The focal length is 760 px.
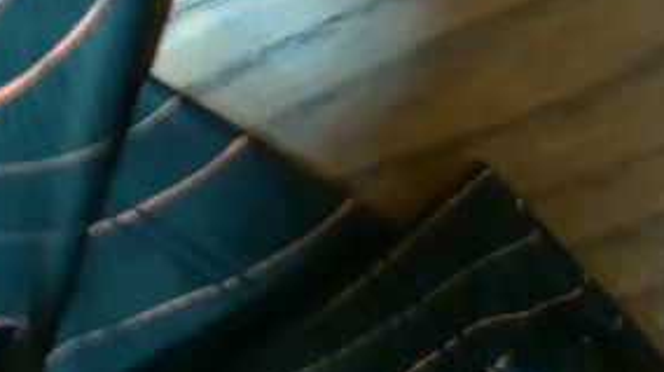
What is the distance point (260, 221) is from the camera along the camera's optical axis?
9.7cm

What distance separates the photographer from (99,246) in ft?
0.33

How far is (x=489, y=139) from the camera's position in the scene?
0.311 ft

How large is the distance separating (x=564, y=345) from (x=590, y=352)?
0.01 metres

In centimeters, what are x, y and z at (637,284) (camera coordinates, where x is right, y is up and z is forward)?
(3.8, -1.2, 9.9)

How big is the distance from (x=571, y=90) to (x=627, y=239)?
2.0cm

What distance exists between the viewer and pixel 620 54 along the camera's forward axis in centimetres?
8.9

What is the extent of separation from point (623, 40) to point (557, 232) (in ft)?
0.08

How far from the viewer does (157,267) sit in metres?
0.10

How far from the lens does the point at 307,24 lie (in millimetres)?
93

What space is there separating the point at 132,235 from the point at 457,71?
47mm

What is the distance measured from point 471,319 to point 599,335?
15 mm

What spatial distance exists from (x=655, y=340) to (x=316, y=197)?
4.7 centimetres

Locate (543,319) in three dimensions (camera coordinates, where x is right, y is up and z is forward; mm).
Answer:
(26, -16, 97)

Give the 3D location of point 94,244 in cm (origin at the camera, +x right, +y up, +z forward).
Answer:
(-3.1, -0.8, 10.1)

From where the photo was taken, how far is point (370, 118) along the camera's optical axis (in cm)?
9.6

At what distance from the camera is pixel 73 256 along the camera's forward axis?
10.0 cm

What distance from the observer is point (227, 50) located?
9.5 cm
